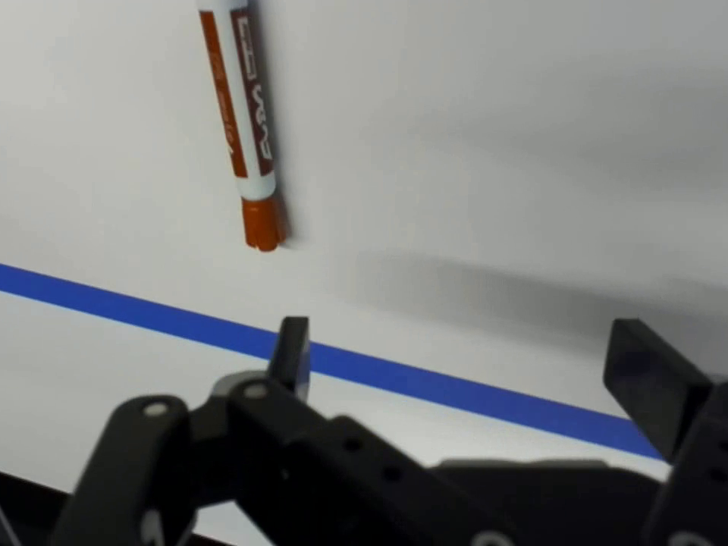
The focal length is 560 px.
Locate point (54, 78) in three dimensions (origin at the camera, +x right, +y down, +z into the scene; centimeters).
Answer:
(-13.5, -8.5, 24.0)

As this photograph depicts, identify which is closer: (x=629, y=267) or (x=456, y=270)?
(x=629, y=267)

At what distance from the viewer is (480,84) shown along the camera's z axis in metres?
0.198

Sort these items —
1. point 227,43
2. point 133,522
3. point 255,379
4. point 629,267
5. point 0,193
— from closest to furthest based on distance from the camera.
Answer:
point 133,522 < point 255,379 < point 227,43 < point 629,267 < point 0,193

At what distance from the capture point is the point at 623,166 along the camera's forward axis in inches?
7.99

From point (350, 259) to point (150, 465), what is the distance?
0.573 feet

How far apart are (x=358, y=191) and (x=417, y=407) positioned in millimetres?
130

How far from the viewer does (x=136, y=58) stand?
8.84 inches

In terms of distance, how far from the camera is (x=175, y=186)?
0.260 meters

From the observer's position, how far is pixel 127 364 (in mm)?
358

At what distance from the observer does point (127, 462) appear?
92mm

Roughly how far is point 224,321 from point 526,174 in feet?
0.593

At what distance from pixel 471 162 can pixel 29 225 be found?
241mm

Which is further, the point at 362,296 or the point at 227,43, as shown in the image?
the point at 362,296

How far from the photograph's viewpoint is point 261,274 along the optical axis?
11.03 inches

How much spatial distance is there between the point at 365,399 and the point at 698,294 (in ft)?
0.551

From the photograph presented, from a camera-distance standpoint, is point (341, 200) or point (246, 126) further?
point (341, 200)

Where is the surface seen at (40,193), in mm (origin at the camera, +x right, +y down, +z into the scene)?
(-168, -41, 284)

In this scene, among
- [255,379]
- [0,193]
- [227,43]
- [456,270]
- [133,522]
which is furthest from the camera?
[0,193]

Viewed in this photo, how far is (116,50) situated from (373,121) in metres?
0.110

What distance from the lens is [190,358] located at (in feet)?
1.103

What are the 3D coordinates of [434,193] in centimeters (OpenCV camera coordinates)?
(2.8, -3.2, 22.8)

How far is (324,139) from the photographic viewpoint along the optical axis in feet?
0.740
